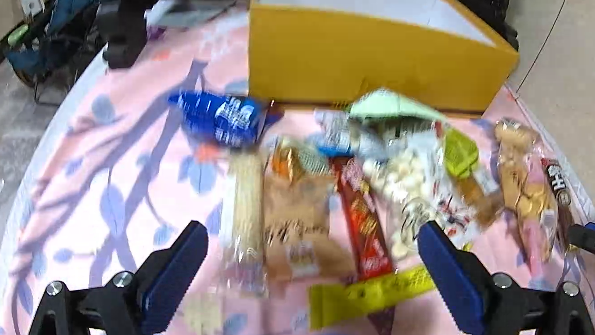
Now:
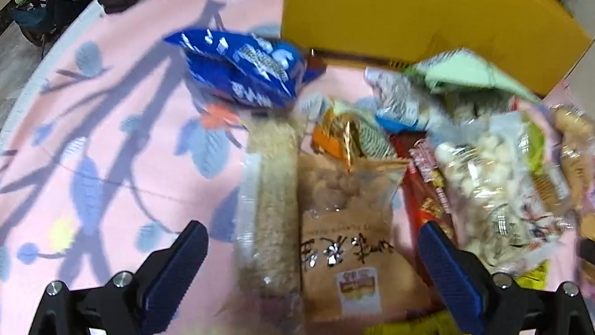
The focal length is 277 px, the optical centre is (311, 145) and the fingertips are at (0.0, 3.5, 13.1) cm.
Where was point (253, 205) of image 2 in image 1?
[232, 208]
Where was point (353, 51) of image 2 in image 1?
[303, 98]
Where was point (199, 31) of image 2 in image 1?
[190, 95]
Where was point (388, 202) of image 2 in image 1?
[324, 203]
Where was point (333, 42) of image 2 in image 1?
[288, 93]
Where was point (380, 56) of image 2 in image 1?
[325, 100]
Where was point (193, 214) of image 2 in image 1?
[193, 218]
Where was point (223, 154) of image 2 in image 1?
[212, 178]
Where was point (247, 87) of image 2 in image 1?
[225, 133]
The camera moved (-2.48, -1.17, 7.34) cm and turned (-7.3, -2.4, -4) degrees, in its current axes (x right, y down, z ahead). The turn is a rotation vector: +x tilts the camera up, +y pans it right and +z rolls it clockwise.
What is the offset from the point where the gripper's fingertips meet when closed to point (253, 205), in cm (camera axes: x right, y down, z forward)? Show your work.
Match in image 1: (232, 208)
Lens distortion: small
Corrected for the turn = (232, 208) rotated by (7.3, 2.4, 4) degrees = (243, 166)
Disparity in y = 166 - 205 = -39 px
Pixels from centre = 166 - 145 = 21 px
Depth = (focal length * move down - pixels from centre * move ahead) / disparity = (277 * (-1.17) - 21 * 7.34) / (-39) = (-324.09 - 154.14) / (-39) = -478.23 / (-39) = 12.3 cm
Right of the camera = (x - centre x) * depth / focal length = (253 - 311) * 12.3 / 277 = -2.6 cm
Down from the camera = (y - centre y) * depth / focal length = (205 - 145) * 12.3 / 277 = 2.7 cm
From the fingertips = (right, down, depth) - fingertips = (-2.6, 2.7, 12.3) - (0.0, 3.5, 13.1) = (-2.6, -0.8, -0.8) cm
Between the fingers? maybe
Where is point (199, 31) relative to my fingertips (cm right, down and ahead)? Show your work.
Match in image 1: (190, 95)
Lens distortion: too large to triangulate
Depth by eye: about 14.2 cm
Right of the camera: about -6.5 cm
Down from the camera: about -6.6 cm
From the fingertips = (right, down, depth) - fingertips = (-6.5, -6.6, 14.2) - (0.0, 3.5, 13.1) = (-6.5, -10.1, 1.1) cm
Between the fingers? no
